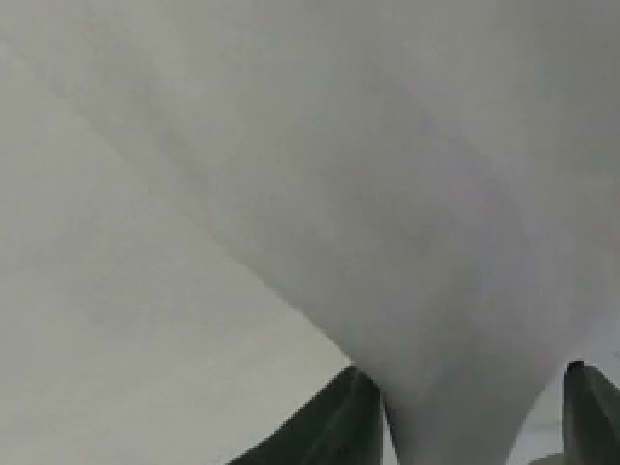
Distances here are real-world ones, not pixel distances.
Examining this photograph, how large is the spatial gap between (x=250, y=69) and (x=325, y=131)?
0.047 ft

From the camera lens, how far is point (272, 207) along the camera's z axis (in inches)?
5.97

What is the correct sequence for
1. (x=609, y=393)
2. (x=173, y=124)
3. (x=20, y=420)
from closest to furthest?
(x=609, y=393), (x=173, y=124), (x=20, y=420)

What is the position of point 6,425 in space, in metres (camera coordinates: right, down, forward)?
(-0.058, 0.037, 0.194)

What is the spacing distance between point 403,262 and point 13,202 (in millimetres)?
61

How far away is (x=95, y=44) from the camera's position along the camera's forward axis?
0.14 m

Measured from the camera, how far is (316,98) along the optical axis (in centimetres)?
13.8

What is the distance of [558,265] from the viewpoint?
0.507 feet

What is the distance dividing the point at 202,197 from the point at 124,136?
0.048ft

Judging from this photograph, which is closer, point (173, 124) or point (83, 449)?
point (173, 124)

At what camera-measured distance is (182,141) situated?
0.15m

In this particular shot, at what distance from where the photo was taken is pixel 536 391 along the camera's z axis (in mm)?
176

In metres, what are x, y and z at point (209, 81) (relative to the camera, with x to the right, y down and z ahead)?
(-0.013, -0.021, 0.138)

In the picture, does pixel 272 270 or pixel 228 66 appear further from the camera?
pixel 272 270

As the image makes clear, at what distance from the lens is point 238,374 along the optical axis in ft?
0.59

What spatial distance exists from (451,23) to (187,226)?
55 millimetres

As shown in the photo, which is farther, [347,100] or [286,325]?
[286,325]

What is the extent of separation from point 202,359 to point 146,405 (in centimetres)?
1.8

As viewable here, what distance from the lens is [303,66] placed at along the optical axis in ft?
0.44

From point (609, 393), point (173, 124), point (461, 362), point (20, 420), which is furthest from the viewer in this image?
point (20, 420)

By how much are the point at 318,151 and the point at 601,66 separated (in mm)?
43

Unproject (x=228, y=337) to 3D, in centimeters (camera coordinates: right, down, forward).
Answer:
(-1.4, 1.9, 17.4)

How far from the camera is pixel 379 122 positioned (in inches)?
5.50
